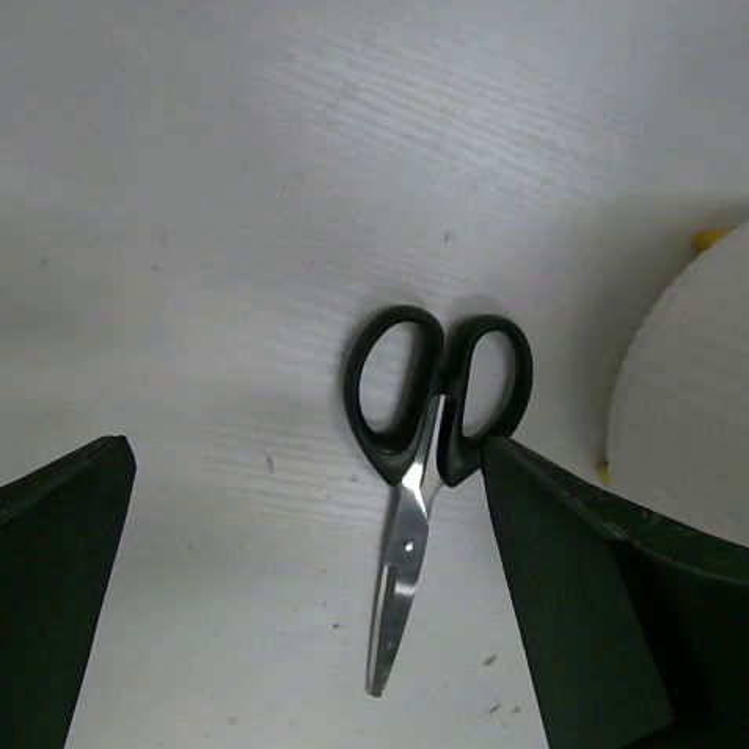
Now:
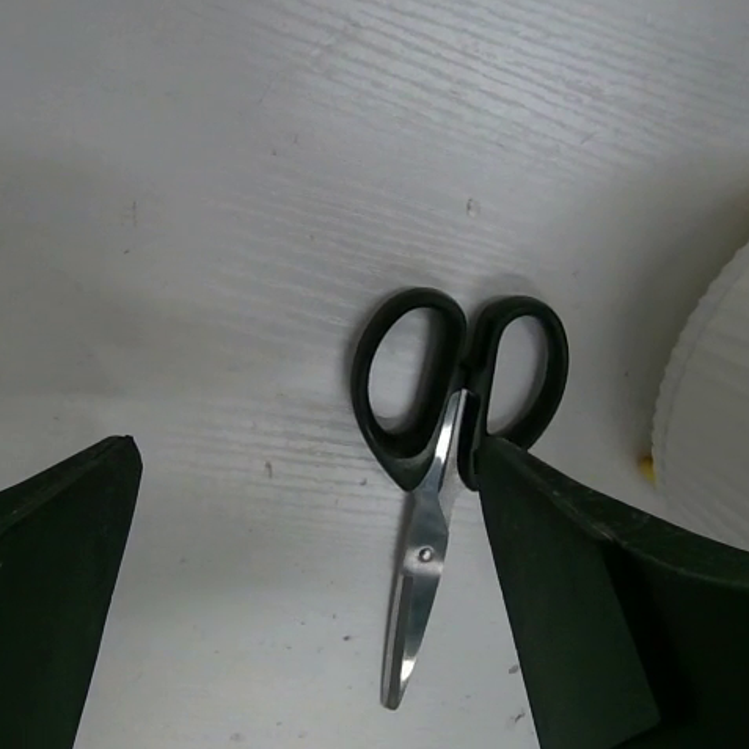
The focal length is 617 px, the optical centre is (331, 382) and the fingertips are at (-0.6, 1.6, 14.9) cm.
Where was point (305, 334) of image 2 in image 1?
[304, 343]
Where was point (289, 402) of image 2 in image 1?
[288, 403]
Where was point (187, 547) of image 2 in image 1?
[191, 535]
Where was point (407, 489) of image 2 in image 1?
[392, 484]
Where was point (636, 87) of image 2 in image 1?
[586, 142]
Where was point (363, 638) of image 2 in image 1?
[351, 626]
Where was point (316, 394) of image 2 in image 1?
[313, 397]
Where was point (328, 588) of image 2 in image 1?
[321, 576]
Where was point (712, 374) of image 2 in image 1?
[651, 381]
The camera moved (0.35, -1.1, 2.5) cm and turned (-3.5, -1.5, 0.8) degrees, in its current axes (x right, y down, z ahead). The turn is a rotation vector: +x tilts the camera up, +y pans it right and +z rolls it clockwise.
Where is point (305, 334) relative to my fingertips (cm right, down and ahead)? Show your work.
Same point in image 1: (304, 343)
Lens distortion: small
Corrected for the turn = (304, 343) rotated by (3.5, 1.5, -0.8) degrees = (319, 305)
Shift in y = 305 - 334 = -29 px
Pixels from centre = 305 - 382 = -77 px
Depth = (focal length * move down - pixels from centre * move ahead) / shift = (617 * (-1.1) - (-77) * 2.5) / (-29) = (-678.7 - (-192.5)) / (-29) = -486.2 / (-29) = 16.8 cm
Right of the camera = (x - centre x) * depth / focal length = (305 - 331) * 16.8 / 617 = -0.7 cm
Down from the camera = (y - centre y) * depth / focal length = (334 - 382) * 16.8 / 617 = -1.3 cm
Offset = (right, down, depth) - fingertips = (-0.7, -1.3, 16.8) - (-0.6, 1.6, 14.9) = (-0.1, -2.9, 1.9) cm
Between the fingers? no
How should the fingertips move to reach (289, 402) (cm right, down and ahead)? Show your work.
Same point in image 1: (288, 403)
Lens distortion: small
Corrected for the turn = (288, 403) rotated by (3.5, 1.5, -0.8) degrees = (304, 366)
Shift in y = 366 - 402 = -36 px
Pixels from centre = 366 - 382 = -16 px
Depth = (focal length * move down - pixels from centre * move ahead) / shift = (617 * (-1.1) - (-16) * 2.5) / (-36) = (-678.7 - (-40)) / (-36) = -638.7 / (-36) = 17.7 cm
Right of the camera = (x - centre x) * depth / focal length = (289 - 331) * 17.7 / 617 = -1.2 cm
Down from the camera = (y - centre y) * depth / focal length = (402 - 382) * 17.7 / 617 = 0.6 cm
Offset = (right, down, depth) - fingertips = (-1.2, 0.6, 17.7) - (-0.6, 1.6, 14.9) = (-0.6, -1.0, 2.8) cm
Between the fingers? no
